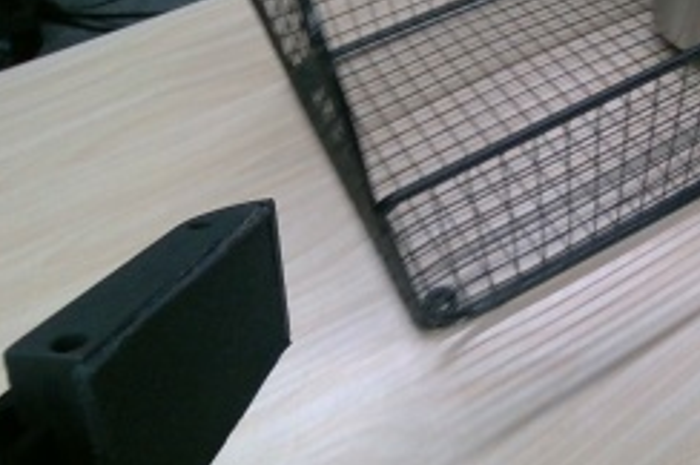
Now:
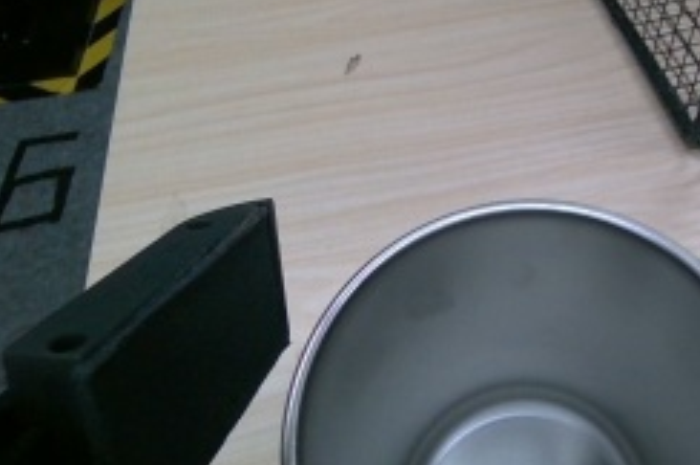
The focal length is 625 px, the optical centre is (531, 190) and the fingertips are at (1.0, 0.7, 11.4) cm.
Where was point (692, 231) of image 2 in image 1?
[429, 436]
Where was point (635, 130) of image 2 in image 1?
[371, 322]
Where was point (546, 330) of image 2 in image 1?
out of view
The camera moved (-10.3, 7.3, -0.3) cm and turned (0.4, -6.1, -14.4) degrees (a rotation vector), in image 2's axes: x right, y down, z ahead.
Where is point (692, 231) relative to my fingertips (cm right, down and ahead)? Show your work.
Match in image 1: (429, 436)
Lens distortion: small
With the camera's turn undone = (429, 436) rotated by (-0.4, 6.1, 14.4) degrees = (438, 412)
Parallax in x = 438 - 692 = -254 px
Pixels from centre = 438 - 531 = -93 px
Depth = (focal length × move right - pixels from centre × move ahead) / parallax = (625 × (-10.3) - (-93) × (-0.3)) / (-254) = (-6437.5 - 27.9) / (-254) = -6465.4 / (-254) = 25.5 cm
Right of the camera = (x - centre x) × depth / focal length = (692 - 531) × 25.5 / 625 = 6.6 cm
Down from the camera = (y - centre y) × depth / focal length = (231 - 190) × 25.5 / 625 = 1.7 cm
Offset = (right, down, depth) - fingertips = (6.6, 1.7, 25.5) - (1.0, 0.7, 11.4) = (5.6, 1.0, 14.1) cm
Would the fingertips close on that exact spot? no
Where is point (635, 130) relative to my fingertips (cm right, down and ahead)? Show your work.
Match in image 1: (371, 322)
Lens distortion: small
With the camera's turn undone = (371, 322) rotated by (-0.4, 6.1, 14.4) degrees = (412, 289)
Parallax in x = 412 - 635 = -223 px
Pixels from centre = 412 - 531 = -119 px
Depth = (focal length × move right - pixels from centre × move ahead) / parallax = (625 × (-10.3) - (-119) × (-0.3)) / (-223) = (-6437.5 - 35.7) / (-223) = -6473.2 / (-223) = 29.0 cm
Right of the camera = (x - centre x) × depth / focal length = (635 - 531) × 29.0 / 625 = 4.8 cm
Down from the camera = (y - centre y) × depth / focal length = (130 - 190) × 29.0 / 625 = -2.8 cm
Offset = (right, down, depth) - fingertips = (4.8, -2.8, 29.0) - (1.0, 0.7, 11.4) = (3.8, -3.5, 17.6) cm
Would the fingertips close on that exact spot? no
